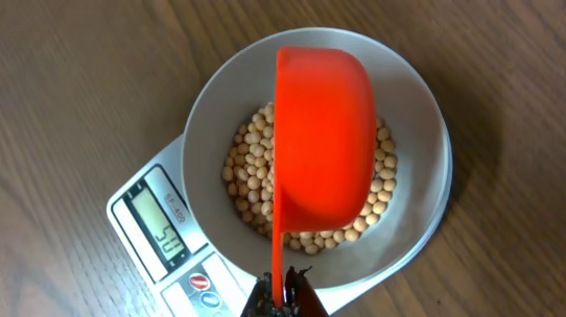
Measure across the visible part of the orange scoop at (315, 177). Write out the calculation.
Actual size ≈ 2.9 cm
Opposite edges: (274, 177), (371, 178)
Size in pixels = √((371 - 274)² + (178 - 177)²) = 97 px
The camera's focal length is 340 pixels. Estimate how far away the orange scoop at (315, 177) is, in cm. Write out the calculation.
Distance from the camera = focal length · actual size / size in pixels = 340 · 2.9 / 97 = 10.2 cm
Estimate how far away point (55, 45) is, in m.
0.28
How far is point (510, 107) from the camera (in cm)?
20.9
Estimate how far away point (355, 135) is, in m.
0.10
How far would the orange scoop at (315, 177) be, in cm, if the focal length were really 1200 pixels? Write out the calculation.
Distance from the camera = focal length · actual size / size in pixels = 1200 · 2.9 / 97 = 35.9 cm
